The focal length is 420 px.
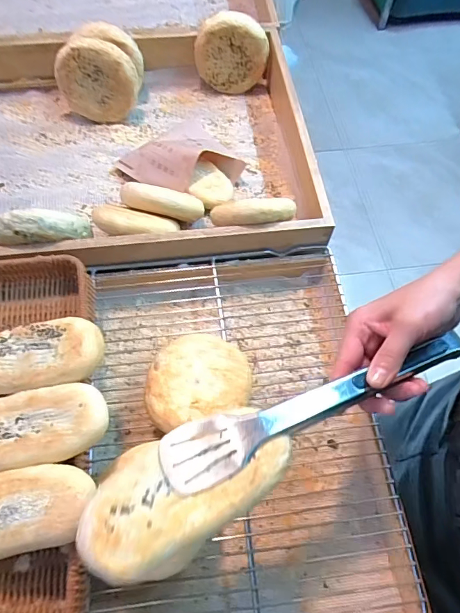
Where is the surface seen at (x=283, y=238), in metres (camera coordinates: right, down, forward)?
(0.066, -0.085, 0.519)

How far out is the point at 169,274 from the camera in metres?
0.523

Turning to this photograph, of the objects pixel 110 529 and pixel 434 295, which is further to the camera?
pixel 434 295

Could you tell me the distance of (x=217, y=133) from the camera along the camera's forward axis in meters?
0.697

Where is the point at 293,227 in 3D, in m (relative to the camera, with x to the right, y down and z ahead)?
(0.077, -0.095, 0.508)

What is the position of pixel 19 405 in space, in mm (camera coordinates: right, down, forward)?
(-196, 92, 391)

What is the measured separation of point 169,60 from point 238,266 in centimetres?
43.9

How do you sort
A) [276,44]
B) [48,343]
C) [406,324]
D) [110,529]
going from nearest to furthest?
1. [110,529]
2. [406,324]
3. [48,343]
4. [276,44]

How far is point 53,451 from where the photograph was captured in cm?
36.6

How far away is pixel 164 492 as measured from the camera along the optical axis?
10.73 inches

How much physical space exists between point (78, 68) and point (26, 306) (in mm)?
397

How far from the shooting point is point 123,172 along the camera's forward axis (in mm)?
641

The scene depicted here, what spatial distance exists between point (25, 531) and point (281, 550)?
247 millimetres

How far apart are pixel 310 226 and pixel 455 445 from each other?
28.0cm

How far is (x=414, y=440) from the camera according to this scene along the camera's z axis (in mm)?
566

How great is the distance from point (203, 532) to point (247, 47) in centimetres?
70.9

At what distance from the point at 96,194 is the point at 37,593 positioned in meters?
0.499

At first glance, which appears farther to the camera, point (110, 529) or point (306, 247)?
point (306, 247)

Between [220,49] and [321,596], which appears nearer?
[321,596]

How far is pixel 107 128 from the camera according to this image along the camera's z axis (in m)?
0.705

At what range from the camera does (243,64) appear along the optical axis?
0.705 m

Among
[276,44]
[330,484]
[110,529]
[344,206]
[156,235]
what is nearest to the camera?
[110,529]

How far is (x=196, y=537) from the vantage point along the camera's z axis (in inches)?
10.33
